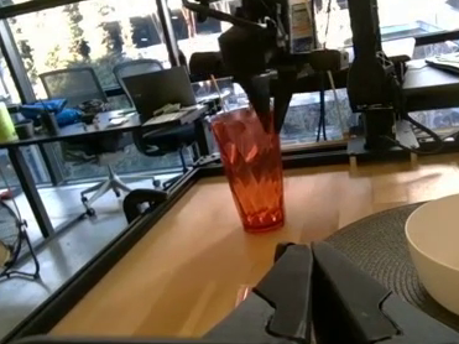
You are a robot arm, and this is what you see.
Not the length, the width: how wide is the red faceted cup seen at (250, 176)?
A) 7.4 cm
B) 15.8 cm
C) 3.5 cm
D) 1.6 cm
A
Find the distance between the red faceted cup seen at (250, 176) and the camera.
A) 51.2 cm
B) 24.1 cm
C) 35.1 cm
A
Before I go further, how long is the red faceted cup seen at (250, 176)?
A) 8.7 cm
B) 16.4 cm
B
